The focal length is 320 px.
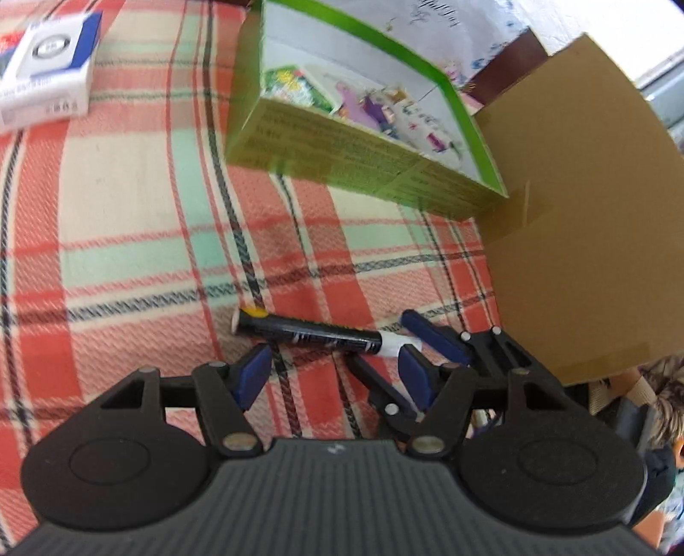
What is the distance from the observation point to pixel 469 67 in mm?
509

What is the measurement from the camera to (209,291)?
0.543ft

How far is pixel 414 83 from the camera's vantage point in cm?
36.4

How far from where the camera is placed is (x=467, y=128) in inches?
13.20

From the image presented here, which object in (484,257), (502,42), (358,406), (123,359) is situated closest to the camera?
(123,359)

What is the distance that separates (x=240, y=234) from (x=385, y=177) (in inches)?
4.85

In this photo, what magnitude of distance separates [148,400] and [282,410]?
0.343ft

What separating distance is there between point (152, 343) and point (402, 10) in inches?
21.12

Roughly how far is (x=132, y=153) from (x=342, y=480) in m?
0.207

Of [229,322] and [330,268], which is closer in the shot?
[229,322]

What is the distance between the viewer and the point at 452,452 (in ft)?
0.190

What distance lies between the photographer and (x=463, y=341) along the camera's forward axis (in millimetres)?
206

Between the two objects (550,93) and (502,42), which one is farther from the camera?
(502,42)

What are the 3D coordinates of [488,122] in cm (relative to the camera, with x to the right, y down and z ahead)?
(19.8, -19.7, 34.0)

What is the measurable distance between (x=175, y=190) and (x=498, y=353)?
0.768ft

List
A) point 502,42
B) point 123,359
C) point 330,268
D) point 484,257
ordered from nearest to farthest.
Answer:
1. point 123,359
2. point 330,268
3. point 484,257
4. point 502,42

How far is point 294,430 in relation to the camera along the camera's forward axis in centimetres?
16.3

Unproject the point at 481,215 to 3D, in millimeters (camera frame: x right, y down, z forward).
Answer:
(177, -74, 351)

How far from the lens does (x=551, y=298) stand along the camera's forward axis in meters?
0.270

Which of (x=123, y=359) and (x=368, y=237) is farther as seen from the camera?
(x=368, y=237)

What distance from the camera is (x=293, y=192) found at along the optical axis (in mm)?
223

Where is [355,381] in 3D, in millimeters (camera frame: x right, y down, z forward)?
(14, 67, 197)

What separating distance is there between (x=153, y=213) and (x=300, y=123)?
10.1cm
